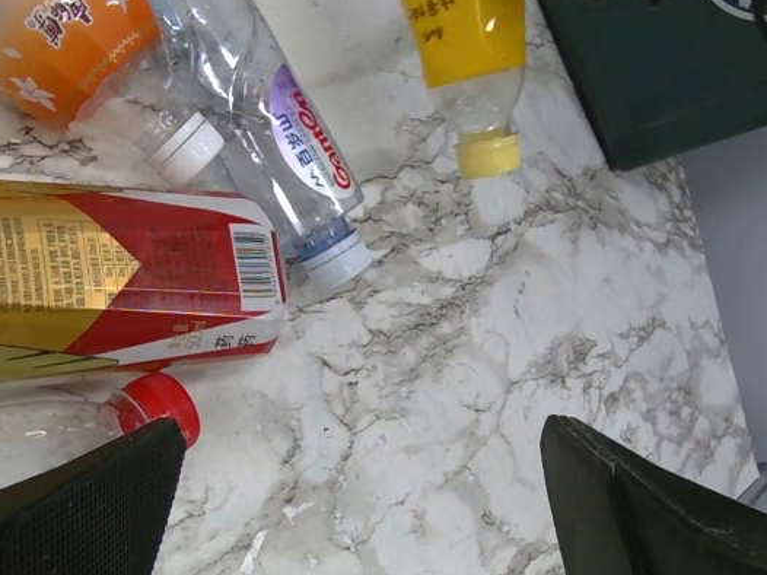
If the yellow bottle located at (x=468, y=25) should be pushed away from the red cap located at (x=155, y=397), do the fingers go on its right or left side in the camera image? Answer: Left
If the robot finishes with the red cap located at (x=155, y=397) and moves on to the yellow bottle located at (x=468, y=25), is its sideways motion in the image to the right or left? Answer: Right
